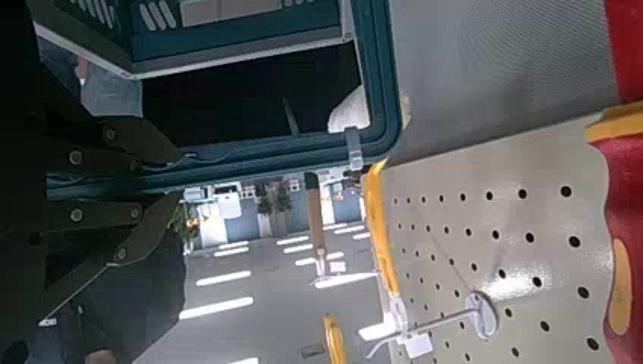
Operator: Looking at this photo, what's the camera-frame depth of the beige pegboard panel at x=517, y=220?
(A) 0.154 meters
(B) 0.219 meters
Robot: B
